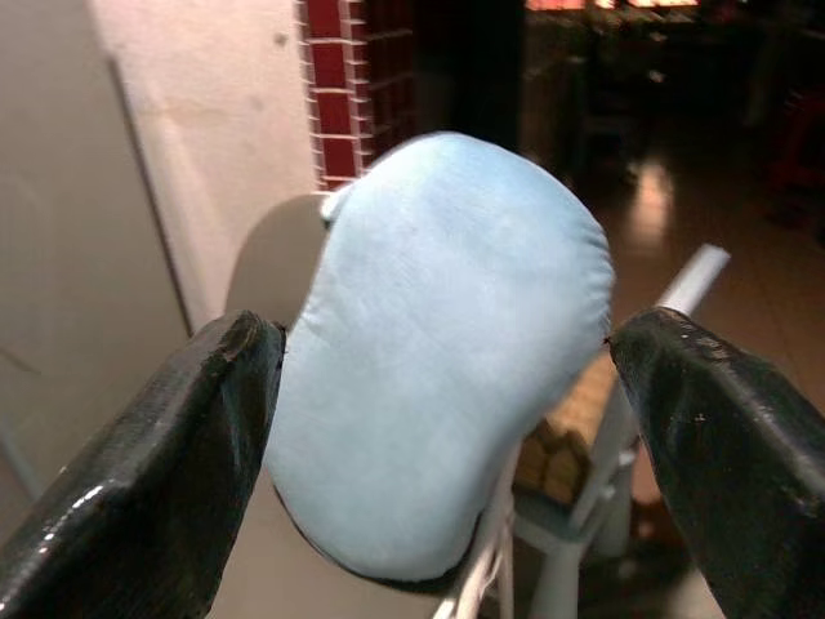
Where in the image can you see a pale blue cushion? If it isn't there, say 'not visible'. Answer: (x=445, y=347)
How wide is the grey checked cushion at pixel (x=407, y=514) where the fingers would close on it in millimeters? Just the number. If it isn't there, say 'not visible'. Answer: not visible
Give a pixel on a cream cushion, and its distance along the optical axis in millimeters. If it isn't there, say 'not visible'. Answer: not visible
